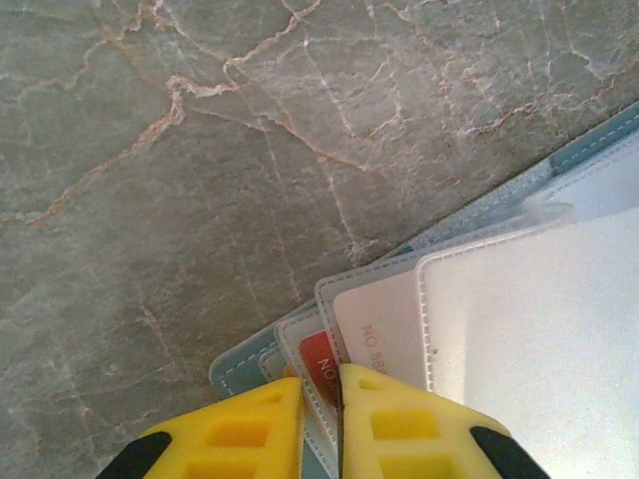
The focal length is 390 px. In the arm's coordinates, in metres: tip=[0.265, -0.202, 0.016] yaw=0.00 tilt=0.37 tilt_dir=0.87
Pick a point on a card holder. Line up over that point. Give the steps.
Card holder: at (233, 373)
Going straight down, the gripper lands at: (316, 378)
Gap right in the picture ≈ -0.020 m
Gap up in the picture ≈ 0.002 m
Picture right, in the arm's axes = (cos(yaw), sin(yaw)) = (cos(0.00), sin(0.00)) = (1.000, 0.000)
Picture up, in the arm's axes = (-sin(yaw), cos(yaw)) = (0.000, 1.000)
Move = gap right * picture right + gap up * picture up = -0.020 * (1.000, 0.000) + 0.002 * (0.000, 1.000) = (-0.020, 0.002) m
Goal = tip + move = (0.265, -0.202) + (-0.020, 0.002) = (0.245, -0.200) m
Distance to move = sqrt((-0.020)^2 + 0.002^2) = 0.02010 m
Lined up before moving (within 0.02 m)? 0.02010 >= 0.02, so no
